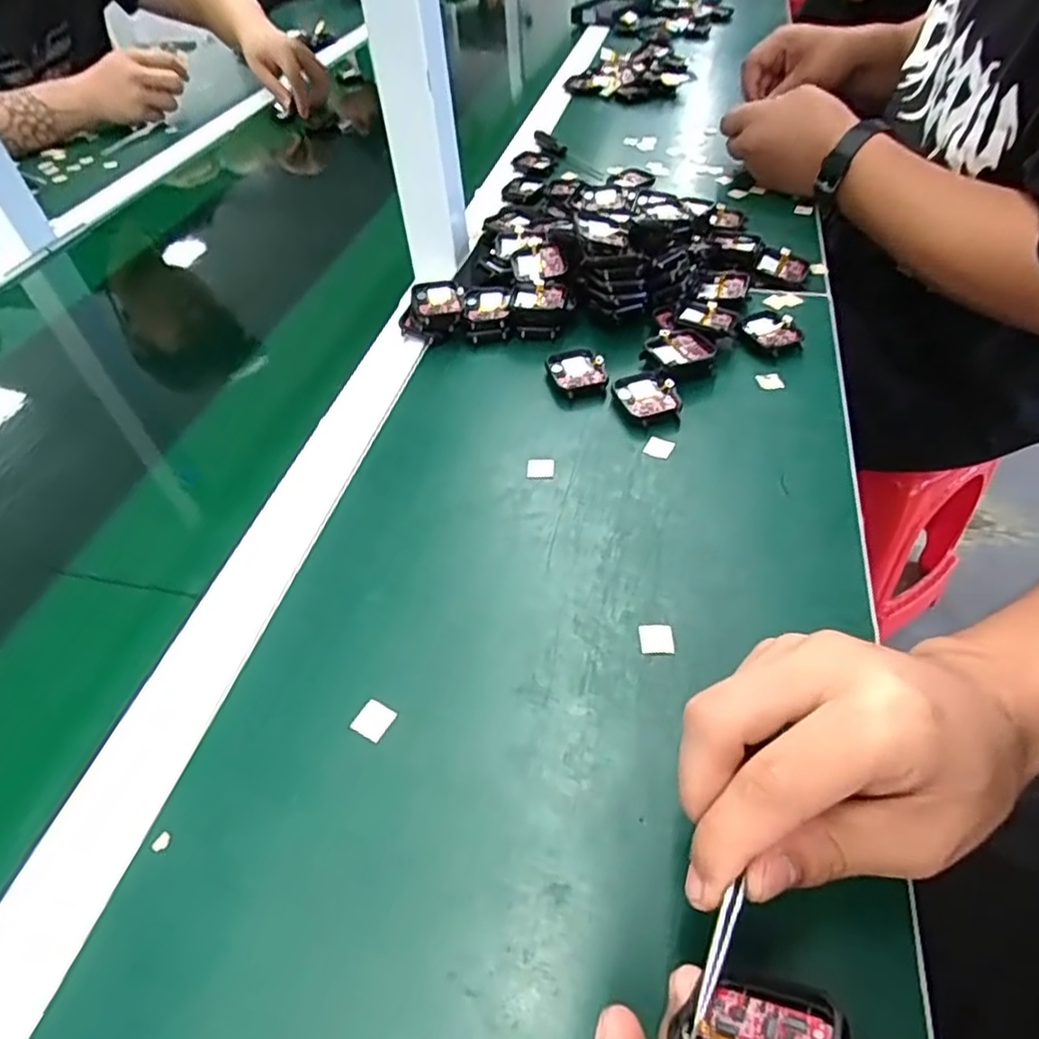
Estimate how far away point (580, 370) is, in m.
0.449
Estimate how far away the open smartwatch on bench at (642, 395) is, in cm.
43.3
